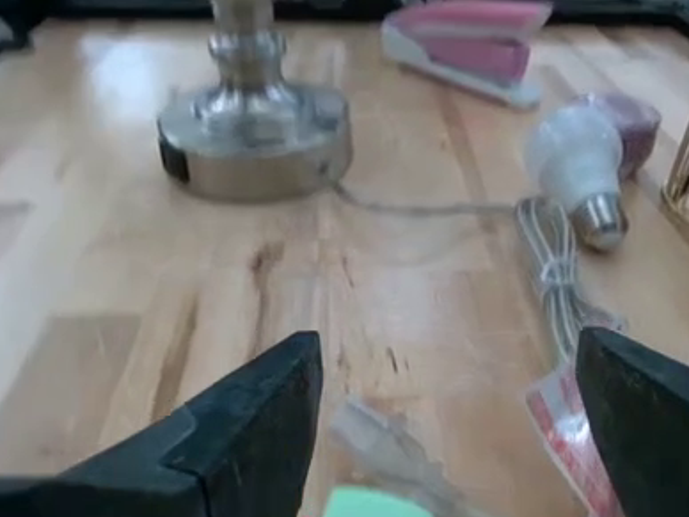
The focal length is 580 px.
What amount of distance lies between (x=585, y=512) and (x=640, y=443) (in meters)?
0.133

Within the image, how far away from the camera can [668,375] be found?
0.260 ft

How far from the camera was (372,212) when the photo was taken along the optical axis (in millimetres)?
348

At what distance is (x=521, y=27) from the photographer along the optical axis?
428mm

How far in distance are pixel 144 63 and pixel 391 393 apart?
1.473ft

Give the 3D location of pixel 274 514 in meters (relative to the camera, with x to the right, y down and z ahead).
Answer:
(-0.009, 0.035, 0.080)

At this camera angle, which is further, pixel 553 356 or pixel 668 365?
pixel 553 356

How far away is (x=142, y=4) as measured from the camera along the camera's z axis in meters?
0.678

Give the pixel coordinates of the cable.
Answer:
(549, 249)

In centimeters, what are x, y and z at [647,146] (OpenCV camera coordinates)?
(19.9, -7.4, 36.2)

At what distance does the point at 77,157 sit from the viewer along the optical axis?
0.409 m

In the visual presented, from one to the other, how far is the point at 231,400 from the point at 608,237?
273 millimetres

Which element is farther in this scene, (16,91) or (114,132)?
(16,91)

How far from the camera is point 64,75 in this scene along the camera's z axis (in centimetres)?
53.3

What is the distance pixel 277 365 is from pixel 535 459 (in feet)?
0.516

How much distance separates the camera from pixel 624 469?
0.086 meters

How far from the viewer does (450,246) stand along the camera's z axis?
1.043ft

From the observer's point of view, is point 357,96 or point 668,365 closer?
point 668,365
